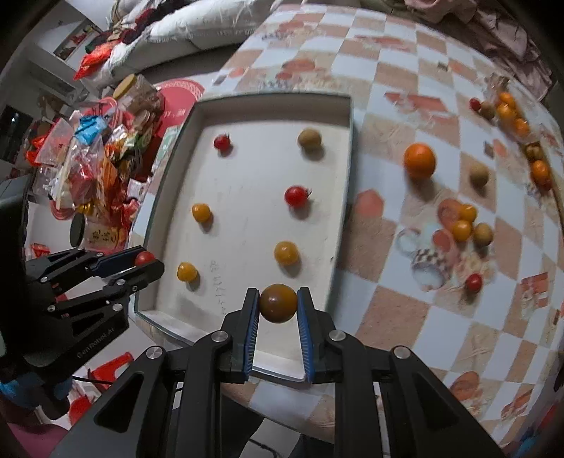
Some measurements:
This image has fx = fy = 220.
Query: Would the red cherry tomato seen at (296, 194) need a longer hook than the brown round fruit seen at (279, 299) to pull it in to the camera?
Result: Yes
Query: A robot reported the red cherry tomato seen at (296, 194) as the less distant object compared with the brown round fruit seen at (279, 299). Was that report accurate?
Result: No
